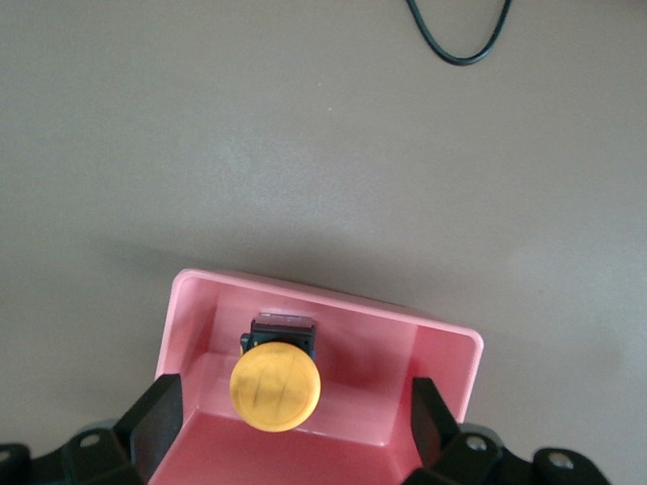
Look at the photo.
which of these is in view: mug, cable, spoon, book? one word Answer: cable
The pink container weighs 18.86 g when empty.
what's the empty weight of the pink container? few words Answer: 18.86 g
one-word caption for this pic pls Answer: Bin
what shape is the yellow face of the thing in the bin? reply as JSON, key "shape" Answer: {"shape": "circle"}
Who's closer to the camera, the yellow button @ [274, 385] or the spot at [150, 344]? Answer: the yellow button @ [274, 385]
